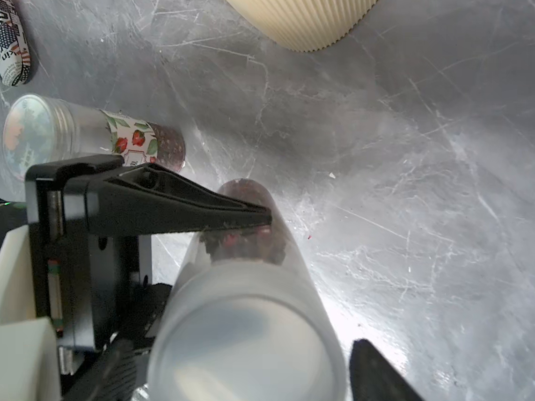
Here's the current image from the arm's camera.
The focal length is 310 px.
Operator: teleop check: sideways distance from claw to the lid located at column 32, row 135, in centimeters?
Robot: 15.6 left
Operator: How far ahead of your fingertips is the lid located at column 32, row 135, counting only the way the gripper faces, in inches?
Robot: 6.5
